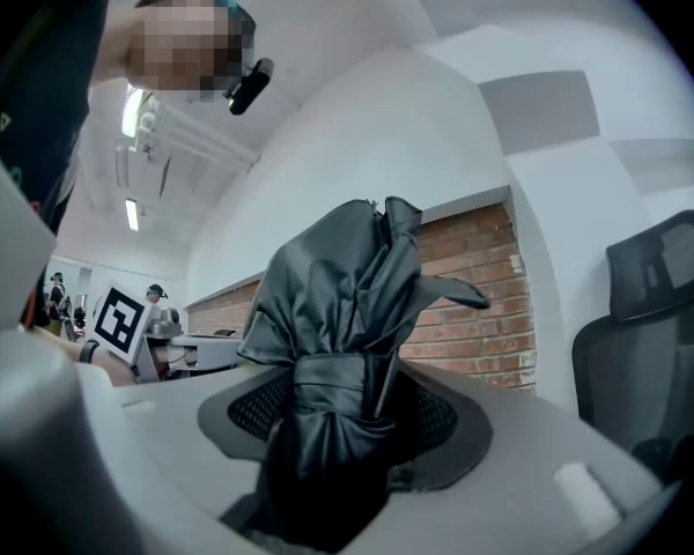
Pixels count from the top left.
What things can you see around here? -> I can see a bundle of dark folded fabric, a black-and-white square marker, office chairs, a partly visible person nearby, people in the background, ceiling lights and a wall with exposed masonry.
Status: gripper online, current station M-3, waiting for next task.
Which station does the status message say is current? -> The current station is M-3.
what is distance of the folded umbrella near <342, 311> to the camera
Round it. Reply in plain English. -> The depth is 10 centimetres.
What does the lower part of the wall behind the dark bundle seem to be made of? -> It seems to be made of reddish-brown brick.
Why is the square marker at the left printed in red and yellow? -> It isn't red and yellow; the square marker is printed in black and white.
